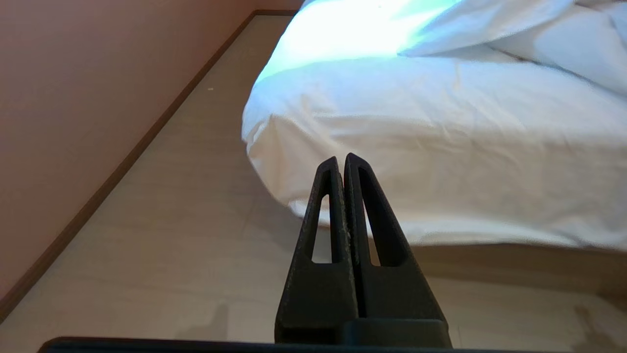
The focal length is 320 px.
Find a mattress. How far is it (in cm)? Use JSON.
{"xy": [486, 134], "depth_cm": 52.4}
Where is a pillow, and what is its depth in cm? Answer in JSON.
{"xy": [477, 21], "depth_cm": 57.8}
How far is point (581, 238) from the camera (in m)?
0.601
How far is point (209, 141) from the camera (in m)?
1.358
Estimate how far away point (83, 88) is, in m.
1.071
